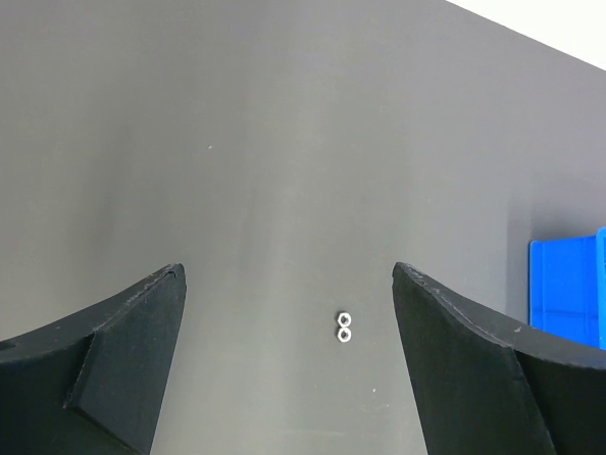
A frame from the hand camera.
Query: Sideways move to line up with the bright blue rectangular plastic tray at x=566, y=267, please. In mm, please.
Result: Lining my fingers up with the bright blue rectangular plastic tray at x=566, y=267 takes a sideways move of 309 mm to the right.
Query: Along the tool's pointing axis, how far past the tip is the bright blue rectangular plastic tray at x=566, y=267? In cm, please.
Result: The axial distance from the jaws to the bright blue rectangular plastic tray at x=566, y=267 is 16.4 cm.
